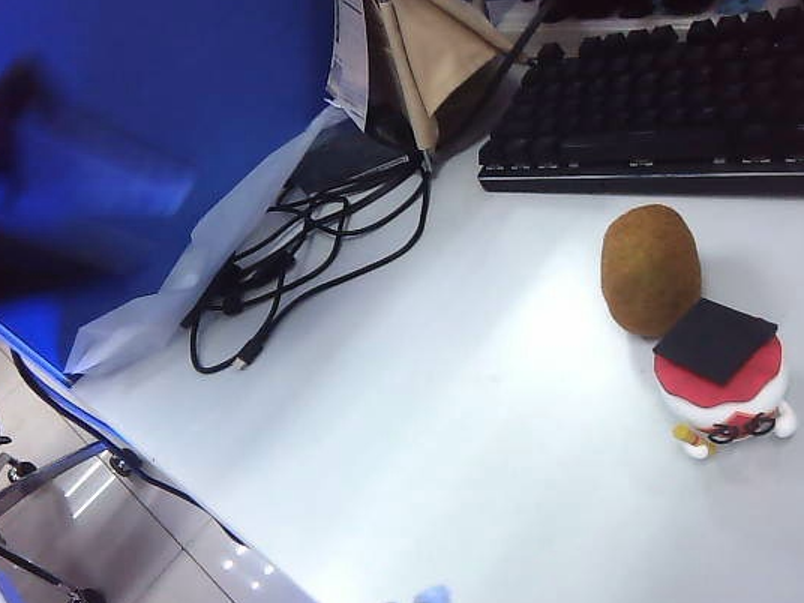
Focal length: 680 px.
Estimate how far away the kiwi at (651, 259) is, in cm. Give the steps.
Physical span ≈ 7.0 cm
Edge pixels: (651, 204), (651, 336)
Apparent span = 336 − 204 = 132 px
Distance from the camera = focal length × physical span ÷ apparent span = 680 × 7.0 ÷ 132 = 36.1 cm
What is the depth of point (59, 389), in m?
0.60
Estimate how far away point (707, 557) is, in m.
0.29
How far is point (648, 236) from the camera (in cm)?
34.8
